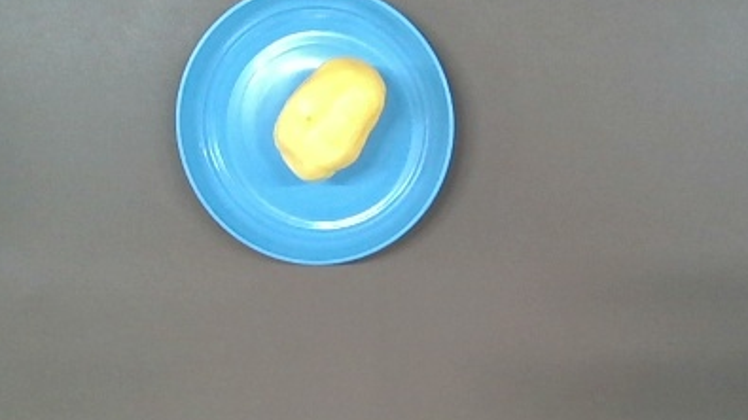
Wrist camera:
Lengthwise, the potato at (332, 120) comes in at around 3.5 inches.
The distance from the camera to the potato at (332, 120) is 19.3 inches.
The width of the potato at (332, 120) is 2.4 inches.
